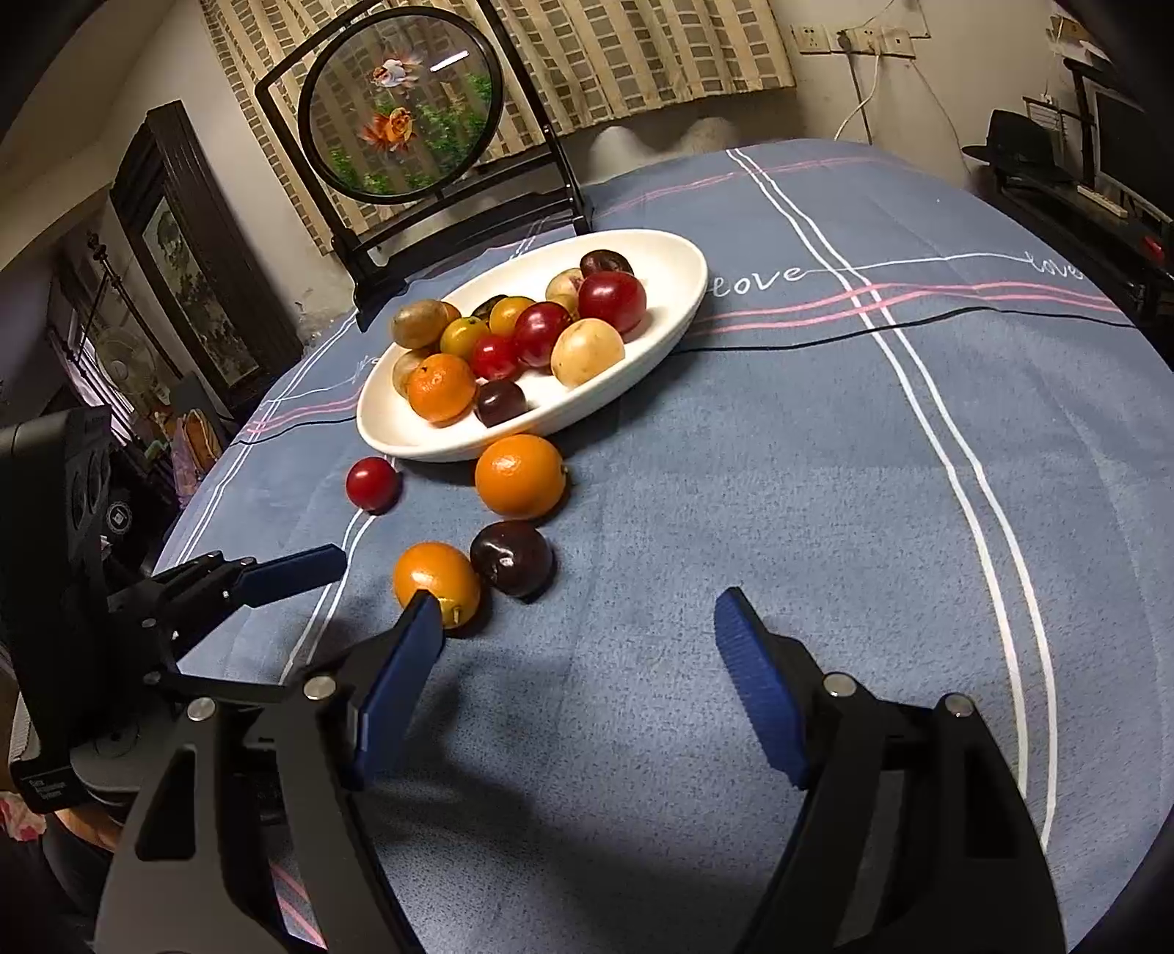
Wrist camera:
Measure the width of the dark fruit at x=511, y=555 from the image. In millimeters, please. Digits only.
32

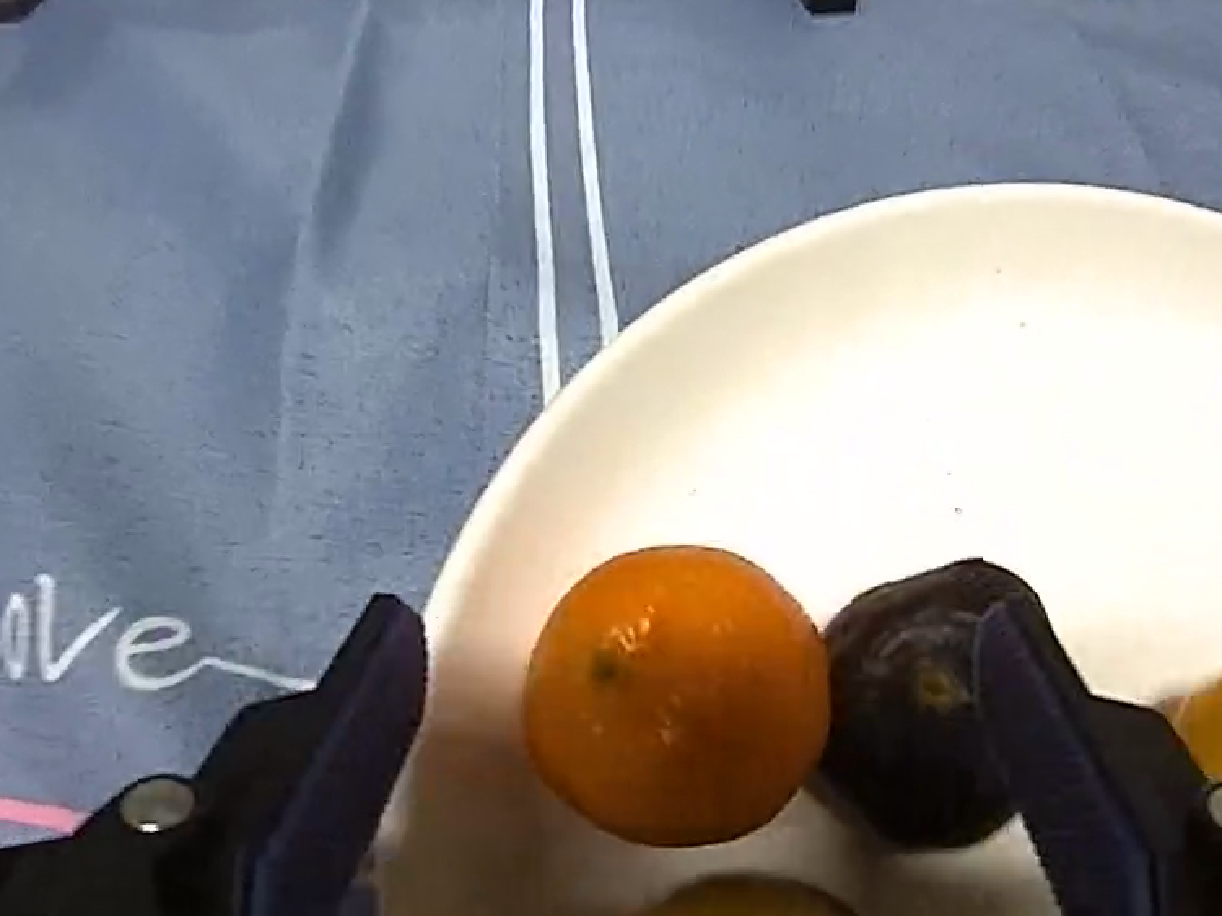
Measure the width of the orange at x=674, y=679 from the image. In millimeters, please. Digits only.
42

